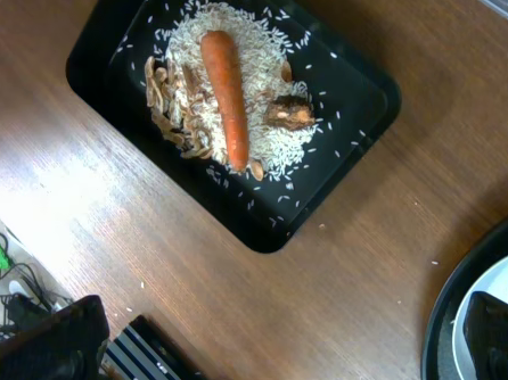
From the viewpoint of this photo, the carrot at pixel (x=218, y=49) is 319 mm away.
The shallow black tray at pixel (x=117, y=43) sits 370 mm from the gripper's fingertips.
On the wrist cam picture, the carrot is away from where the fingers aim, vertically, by 36 mm up.
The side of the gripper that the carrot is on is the left.
